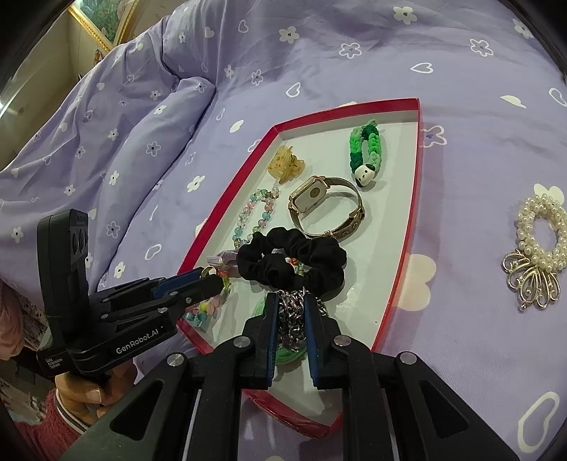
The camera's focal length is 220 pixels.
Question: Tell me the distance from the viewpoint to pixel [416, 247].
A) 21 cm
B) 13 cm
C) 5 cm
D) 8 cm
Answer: B) 13 cm

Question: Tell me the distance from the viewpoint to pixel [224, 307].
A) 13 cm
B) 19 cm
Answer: B) 19 cm

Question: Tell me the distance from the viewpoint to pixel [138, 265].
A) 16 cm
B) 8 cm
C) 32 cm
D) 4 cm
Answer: C) 32 cm

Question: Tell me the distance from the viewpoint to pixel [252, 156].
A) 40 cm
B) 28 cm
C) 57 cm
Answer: B) 28 cm

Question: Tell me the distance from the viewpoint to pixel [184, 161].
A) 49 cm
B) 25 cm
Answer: A) 49 cm

